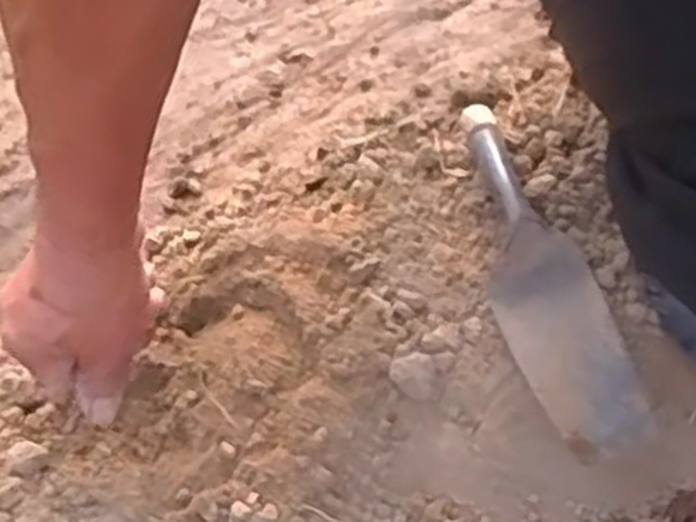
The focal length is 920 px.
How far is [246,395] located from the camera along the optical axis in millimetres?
593

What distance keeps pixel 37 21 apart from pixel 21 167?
0.382 meters

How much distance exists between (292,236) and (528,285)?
16.7 centimetres

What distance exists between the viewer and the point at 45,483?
23.92 inches

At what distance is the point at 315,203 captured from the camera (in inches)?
26.59

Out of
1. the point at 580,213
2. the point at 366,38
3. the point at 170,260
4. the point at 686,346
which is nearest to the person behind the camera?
the point at 686,346

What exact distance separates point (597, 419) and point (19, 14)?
0.356 metres

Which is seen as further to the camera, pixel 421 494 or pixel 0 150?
pixel 0 150

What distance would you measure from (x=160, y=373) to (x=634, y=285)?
0.326 meters

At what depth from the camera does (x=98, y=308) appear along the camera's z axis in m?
0.523

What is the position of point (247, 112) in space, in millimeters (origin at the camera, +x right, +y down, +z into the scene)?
(-76, -118, 773)

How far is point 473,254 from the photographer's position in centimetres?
61.6

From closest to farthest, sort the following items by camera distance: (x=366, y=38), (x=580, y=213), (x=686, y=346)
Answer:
(x=686, y=346) < (x=580, y=213) < (x=366, y=38)

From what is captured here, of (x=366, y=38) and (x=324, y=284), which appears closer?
(x=324, y=284)

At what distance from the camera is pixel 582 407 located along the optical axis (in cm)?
52.0

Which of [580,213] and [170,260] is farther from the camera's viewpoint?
[170,260]

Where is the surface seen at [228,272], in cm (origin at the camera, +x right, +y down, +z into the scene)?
(-7.9, 1.0, 65.0)

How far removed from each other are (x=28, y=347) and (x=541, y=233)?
306 millimetres

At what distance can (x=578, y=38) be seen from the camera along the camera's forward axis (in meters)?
0.321

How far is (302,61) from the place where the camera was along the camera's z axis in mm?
790

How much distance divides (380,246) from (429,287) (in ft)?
0.156

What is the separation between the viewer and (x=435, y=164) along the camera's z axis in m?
0.668

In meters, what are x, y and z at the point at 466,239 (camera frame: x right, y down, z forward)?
(0.082, -0.014, 0.623)
